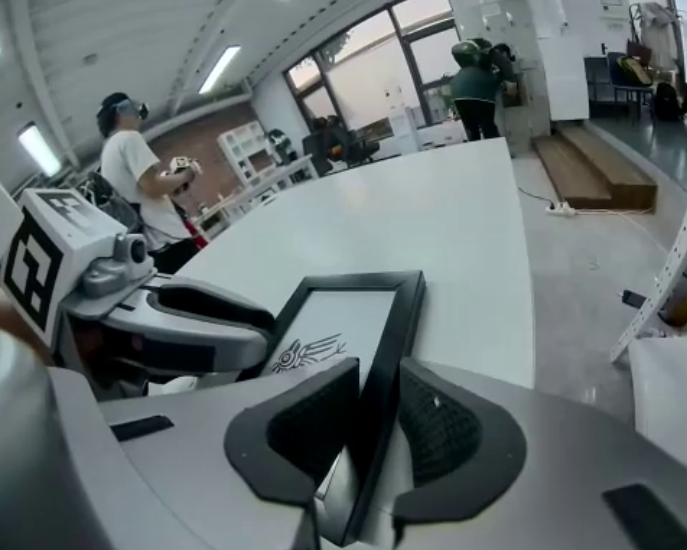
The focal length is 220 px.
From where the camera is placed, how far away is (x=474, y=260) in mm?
157

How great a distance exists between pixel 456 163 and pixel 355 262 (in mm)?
269

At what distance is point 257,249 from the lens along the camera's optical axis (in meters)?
0.409

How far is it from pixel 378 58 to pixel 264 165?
11.094 ft

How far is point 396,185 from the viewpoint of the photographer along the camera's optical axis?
13.92 inches

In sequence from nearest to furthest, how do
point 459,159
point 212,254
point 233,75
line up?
point 459,159 < point 212,254 < point 233,75

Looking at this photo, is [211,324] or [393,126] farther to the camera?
[393,126]

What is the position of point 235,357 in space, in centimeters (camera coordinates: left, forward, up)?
(6.7, 12.8, -5.1)

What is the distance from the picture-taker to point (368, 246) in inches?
9.79

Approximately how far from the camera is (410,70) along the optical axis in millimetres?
2609

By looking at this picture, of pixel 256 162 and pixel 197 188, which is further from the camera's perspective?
pixel 256 162

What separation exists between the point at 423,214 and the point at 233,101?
5.881 m

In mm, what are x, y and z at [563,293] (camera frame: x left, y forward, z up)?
(-1071, 753, -123)

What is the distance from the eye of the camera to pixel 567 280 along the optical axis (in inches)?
30.34

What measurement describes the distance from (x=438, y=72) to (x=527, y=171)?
96.16 inches

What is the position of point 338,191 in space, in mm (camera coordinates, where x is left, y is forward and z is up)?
(14, 474, 191)

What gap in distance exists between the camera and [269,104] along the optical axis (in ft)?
13.971

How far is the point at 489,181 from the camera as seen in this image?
0.231 m

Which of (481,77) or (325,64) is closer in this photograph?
(481,77)

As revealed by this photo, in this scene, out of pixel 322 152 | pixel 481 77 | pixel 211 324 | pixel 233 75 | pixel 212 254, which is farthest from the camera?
pixel 233 75

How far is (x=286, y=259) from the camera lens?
12.45 inches

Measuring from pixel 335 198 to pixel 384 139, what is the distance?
4125mm

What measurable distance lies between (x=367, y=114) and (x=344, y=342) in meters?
4.760
